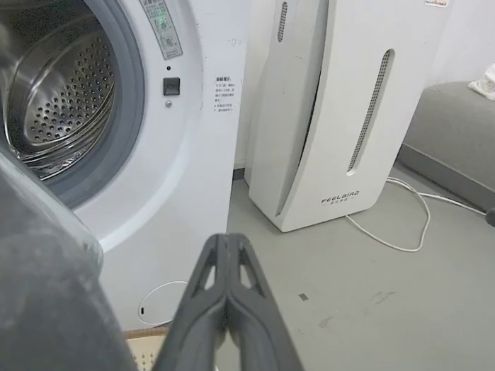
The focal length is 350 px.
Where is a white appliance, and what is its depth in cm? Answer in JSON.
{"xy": [359, 25], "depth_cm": 68.6}
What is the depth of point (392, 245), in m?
1.023
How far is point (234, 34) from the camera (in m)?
0.425
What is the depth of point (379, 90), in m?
0.827
